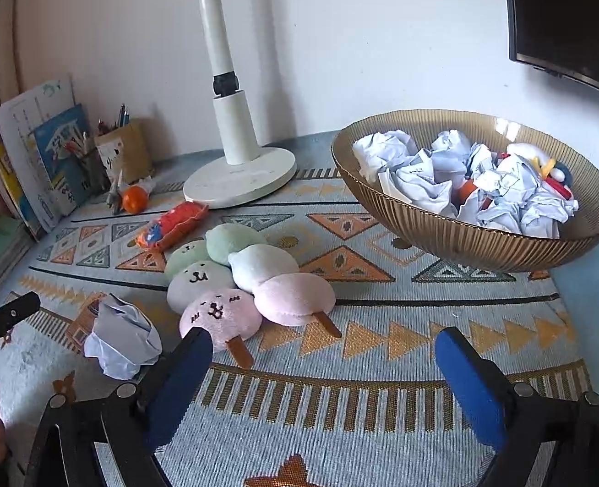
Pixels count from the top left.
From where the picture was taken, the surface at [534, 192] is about 0.148 m away.
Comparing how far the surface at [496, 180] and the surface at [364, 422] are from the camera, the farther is the surface at [496, 180].
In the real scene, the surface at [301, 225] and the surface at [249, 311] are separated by 0.107 m, point to point.
